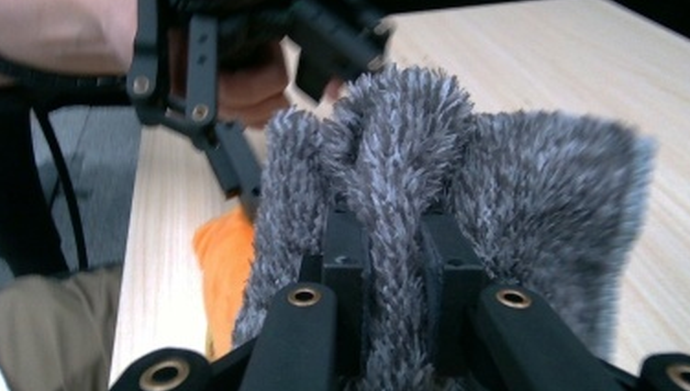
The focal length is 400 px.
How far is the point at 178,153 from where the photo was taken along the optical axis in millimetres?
319

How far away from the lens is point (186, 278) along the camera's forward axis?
23.5 centimetres

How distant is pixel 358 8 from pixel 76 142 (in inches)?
64.08

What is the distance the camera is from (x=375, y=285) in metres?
0.077

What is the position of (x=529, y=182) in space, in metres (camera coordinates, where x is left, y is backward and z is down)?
(-0.039, -0.085, -0.003)

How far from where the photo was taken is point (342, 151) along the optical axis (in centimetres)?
8.5

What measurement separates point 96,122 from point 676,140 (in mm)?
1755

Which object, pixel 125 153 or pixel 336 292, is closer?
pixel 336 292

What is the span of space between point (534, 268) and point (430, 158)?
0.035 m

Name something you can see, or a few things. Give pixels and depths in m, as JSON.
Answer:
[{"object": "grey fuzzy sock", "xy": [470, 195], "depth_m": 0.088}]

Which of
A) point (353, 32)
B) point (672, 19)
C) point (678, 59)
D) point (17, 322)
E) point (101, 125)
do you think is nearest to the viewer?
point (353, 32)

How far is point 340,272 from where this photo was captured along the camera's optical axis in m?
0.069

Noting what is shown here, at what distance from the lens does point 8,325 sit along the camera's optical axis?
0.940 ft

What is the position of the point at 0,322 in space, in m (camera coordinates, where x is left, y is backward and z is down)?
(0.252, -0.288, 0.093)

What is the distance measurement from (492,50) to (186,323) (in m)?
0.416

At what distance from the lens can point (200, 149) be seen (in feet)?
0.475

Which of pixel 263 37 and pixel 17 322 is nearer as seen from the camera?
pixel 263 37

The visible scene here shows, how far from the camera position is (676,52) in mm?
449
